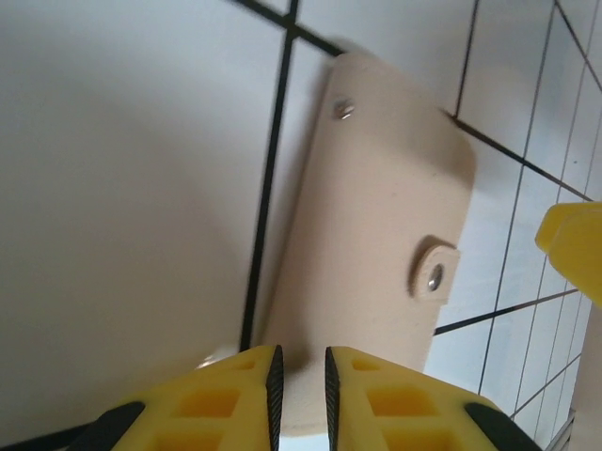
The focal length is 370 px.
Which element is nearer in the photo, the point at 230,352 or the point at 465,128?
the point at 230,352

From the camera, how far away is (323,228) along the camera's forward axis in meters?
0.102

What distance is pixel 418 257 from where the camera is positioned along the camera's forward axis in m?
0.128

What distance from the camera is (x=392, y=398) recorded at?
0.233ft

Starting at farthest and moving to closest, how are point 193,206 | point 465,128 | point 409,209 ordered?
point 465,128 → point 409,209 → point 193,206

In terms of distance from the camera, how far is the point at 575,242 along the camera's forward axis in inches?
3.53

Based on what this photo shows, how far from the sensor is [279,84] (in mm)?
98

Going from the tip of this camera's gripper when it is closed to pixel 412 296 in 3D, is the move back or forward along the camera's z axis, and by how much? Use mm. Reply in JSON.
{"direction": "forward", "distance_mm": 36}

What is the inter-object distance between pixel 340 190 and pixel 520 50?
0.174 meters

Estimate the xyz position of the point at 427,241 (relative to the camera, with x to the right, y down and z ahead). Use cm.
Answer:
(4.5, 0.5, 13.0)

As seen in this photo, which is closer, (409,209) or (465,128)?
(409,209)

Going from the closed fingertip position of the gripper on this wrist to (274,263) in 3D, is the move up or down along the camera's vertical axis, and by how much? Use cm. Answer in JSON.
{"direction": "up", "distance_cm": 2.4}

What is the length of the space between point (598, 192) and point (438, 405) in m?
0.482

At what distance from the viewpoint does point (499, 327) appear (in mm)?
254

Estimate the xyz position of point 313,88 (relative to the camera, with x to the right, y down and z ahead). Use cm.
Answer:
(0.4, -4.0, 10.6)

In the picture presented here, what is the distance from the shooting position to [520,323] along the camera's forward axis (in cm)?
28.6

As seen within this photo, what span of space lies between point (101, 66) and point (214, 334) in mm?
66

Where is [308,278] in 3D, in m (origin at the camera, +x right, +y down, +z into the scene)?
(0.003, 0.014, 0.102)

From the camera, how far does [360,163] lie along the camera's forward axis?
10.6 cm

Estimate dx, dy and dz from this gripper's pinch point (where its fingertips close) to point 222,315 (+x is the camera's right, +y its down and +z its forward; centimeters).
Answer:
(-2.1, -1.1, 0.3)

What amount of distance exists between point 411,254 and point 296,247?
4.5cm

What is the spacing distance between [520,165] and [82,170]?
243 mm

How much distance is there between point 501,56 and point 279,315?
17.7 centimetres

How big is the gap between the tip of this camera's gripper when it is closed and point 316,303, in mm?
17

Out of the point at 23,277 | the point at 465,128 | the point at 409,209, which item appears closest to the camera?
the point at 23,277

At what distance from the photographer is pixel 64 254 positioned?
7.0cm
